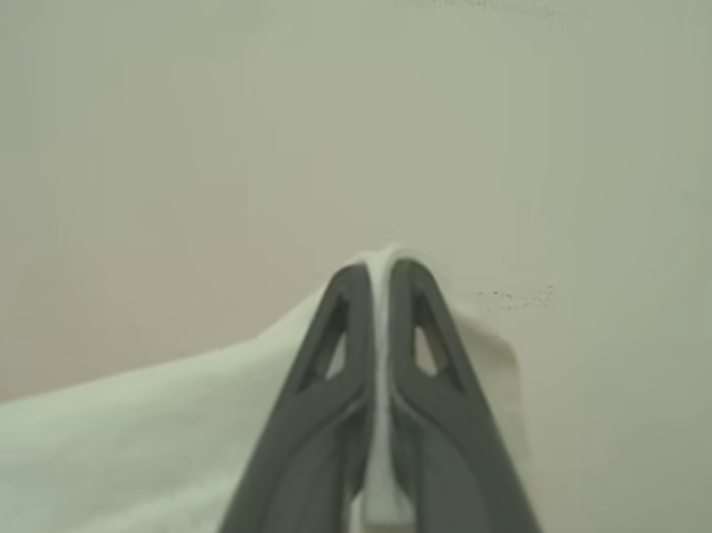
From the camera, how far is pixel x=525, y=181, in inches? 10.3 in
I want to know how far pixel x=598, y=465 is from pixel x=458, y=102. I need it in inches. 6.0 in
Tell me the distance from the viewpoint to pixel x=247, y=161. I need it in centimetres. 27.6 cm
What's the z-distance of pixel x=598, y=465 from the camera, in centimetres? 27.8 cm
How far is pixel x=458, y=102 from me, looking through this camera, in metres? 0.261 m
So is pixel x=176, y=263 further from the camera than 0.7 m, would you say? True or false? False
